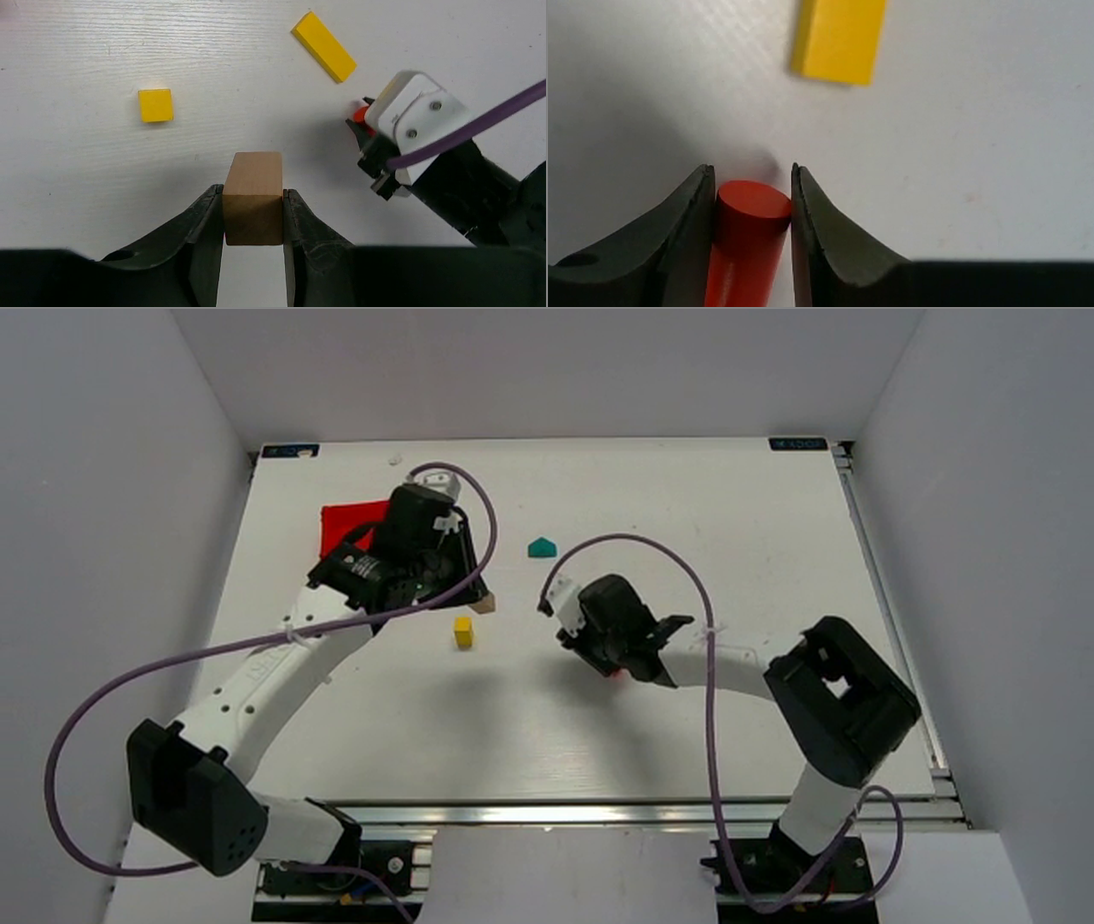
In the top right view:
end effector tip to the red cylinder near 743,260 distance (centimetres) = 3
